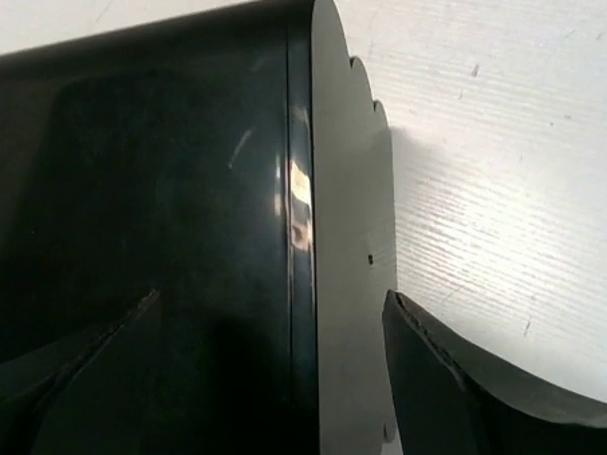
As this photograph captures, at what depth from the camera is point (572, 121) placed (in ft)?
1.04

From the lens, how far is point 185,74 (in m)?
0.19

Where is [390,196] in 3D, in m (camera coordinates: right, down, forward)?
(0.054, -0.019, 0.328)

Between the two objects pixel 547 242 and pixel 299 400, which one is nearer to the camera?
pixel 299 400

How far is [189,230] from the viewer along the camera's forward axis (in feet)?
0.59

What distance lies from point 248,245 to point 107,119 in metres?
0.08

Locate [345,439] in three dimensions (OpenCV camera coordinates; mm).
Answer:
(15, 77, 186)

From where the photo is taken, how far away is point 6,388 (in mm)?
78

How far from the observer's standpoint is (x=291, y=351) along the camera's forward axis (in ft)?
0.54

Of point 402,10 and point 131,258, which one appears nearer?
point 131,258

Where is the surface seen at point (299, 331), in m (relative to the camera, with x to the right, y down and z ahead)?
(-0.001, 0.032, 0.163)

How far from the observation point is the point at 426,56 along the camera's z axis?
13.83 inches

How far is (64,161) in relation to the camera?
0.20m

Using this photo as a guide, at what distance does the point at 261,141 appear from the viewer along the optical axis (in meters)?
0.17

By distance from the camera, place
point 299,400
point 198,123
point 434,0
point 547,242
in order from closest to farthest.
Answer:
1. point 299,400
2. point 198,123
3. point 547,242
4. point 434,0

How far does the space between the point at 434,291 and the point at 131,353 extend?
0.24m

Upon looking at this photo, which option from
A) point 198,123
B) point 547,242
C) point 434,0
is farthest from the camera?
point 434,0

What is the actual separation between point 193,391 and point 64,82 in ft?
0.43

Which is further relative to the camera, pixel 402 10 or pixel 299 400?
pixel 402 10

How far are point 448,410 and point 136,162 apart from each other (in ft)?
0.47

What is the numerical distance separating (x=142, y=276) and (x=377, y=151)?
152mm

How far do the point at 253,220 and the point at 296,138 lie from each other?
3.0 centimetres

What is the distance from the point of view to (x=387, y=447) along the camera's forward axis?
0.32 meters
